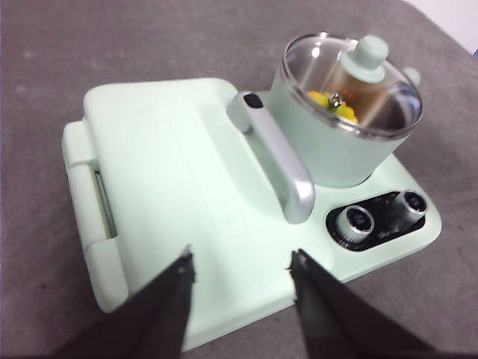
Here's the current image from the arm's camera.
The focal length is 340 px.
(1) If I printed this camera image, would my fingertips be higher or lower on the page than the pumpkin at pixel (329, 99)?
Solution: lower
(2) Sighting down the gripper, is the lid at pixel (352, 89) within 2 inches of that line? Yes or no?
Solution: no
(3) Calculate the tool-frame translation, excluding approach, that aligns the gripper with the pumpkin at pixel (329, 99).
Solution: right 3.5 inches / up 0.9 inches
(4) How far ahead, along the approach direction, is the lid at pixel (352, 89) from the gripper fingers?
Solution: 10.4 inches
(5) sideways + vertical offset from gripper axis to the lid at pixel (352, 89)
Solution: right 4.4 inches / up 1.4 inches
